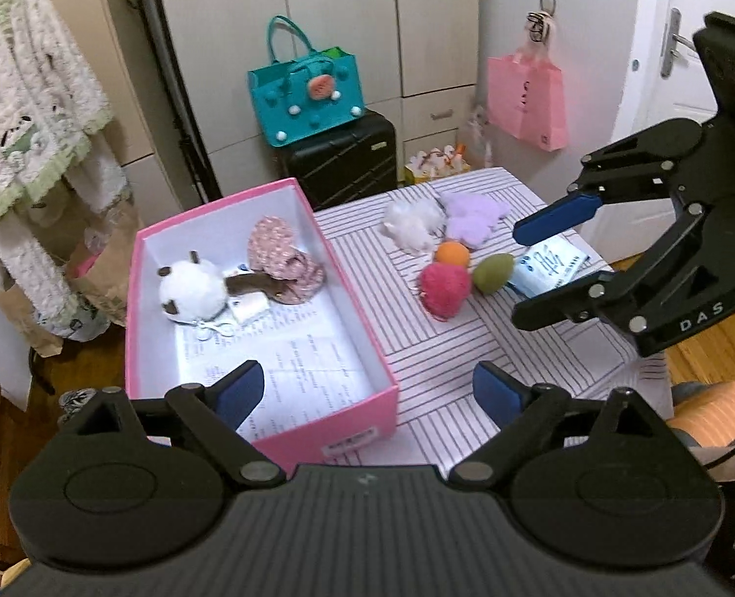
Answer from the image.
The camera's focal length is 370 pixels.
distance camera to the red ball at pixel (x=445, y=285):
0.39 m
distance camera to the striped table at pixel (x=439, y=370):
0.36 m
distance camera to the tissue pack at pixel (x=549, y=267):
0.42 m
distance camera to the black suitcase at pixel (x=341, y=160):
0.98 m
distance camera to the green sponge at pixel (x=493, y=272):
0.40 m
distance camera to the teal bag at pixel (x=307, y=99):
0.86 m
